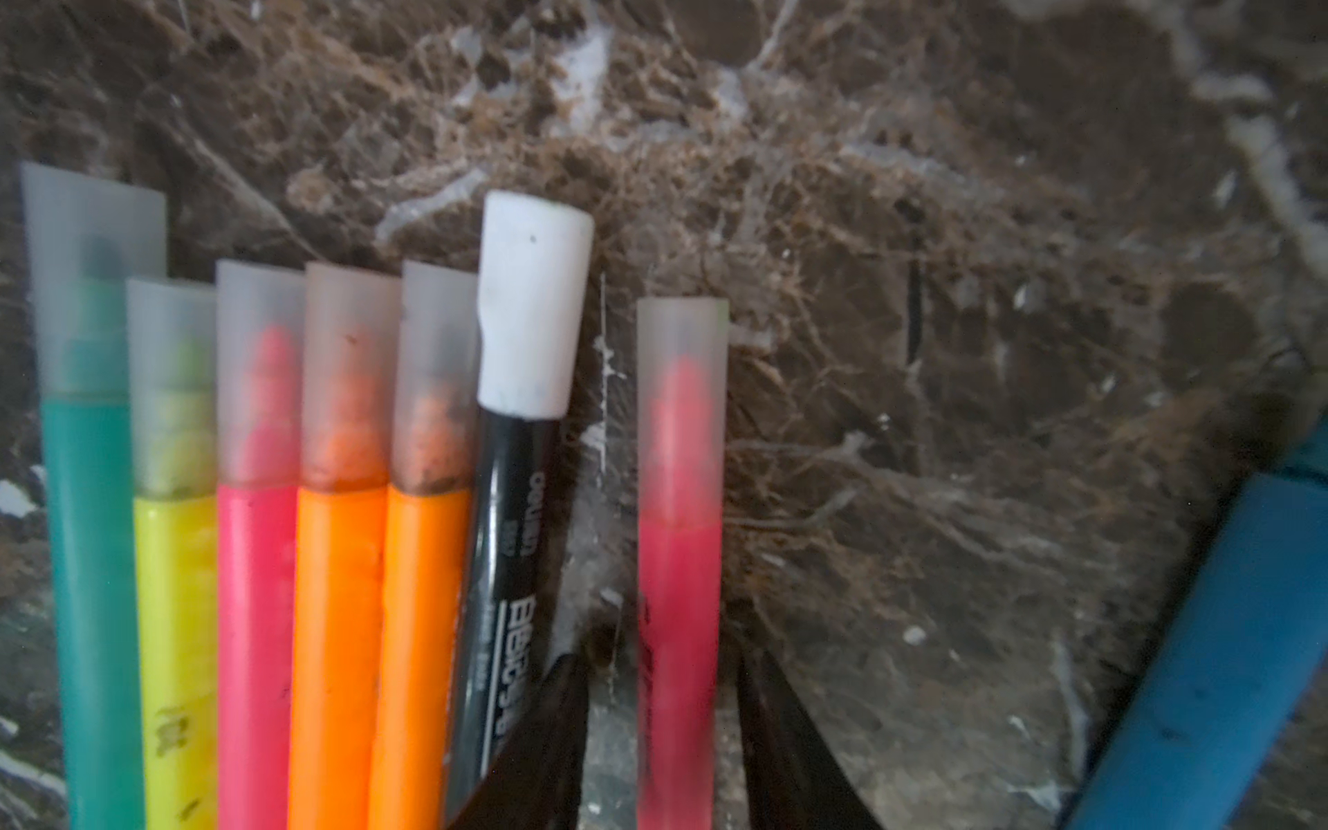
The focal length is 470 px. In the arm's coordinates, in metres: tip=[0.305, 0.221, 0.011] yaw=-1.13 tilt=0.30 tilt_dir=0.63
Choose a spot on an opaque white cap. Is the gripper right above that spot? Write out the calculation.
Opaque white cap: pixel (536, 310)
Going straight down, the gripper lands at: (664, 678)
Offset right in the image ~ -0.019 m
Offset up in the image ~ 0.069 m
Image right, in the arm's axes = (cos(yaw), sin(yaw)) = (cos(-1.13), sin(-1.13)) = (0.427, -0.904)
Image up, in the arm's axes = (-sin(yaw), cos(yaw)) = (0.904, 0.427)
Move = offset right * image right + offset up * image up = -0.019 * (0.427, -0.904) + 0.069 * (0.904, 0.427) = (0.054, 0.047) m
New position = tip + move = (0.305, 0.221) + (0.054, 0.047) = (0.359, 0.268) m
Length of the move = sqrt(0.054**2 + 0.047**2) = 0.072 m
Lined up (within 0.02 m)? 0.072 >= 0.02, so no
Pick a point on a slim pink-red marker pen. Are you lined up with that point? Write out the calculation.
Slim pink-red marker pen: pixel (678, 575)
Going straight down, the gripper lands at: (664, 678)
Offset right in the image ~ 0.003 m
Offset up in the image ~ 0.027 m
Image right, in the arm's axes = (cos(yaw), sin(yaw)) = (cos(-1.13), sin(-1.13)) = (0.427, -0.904)
Image up, in the arm's axes = (-sin(yaw), cos(yaw)) = (0.904, 0.427)
Move = offset right * image right + offset up * image up = 0.003 * (0.427, -0.904) + 0.027 * (0.904, 0.427) = (0.026, 0.009) m
New position = tip + move = (0.305, 0.221) + (0.026, 0.009) = (0.331, 0.230) m
Length of the move = sqrt(0.026**2 + 0.009**2) = 0.028 m
Lined up (within 0.02 m)? 0.028 >= 0.02, so no
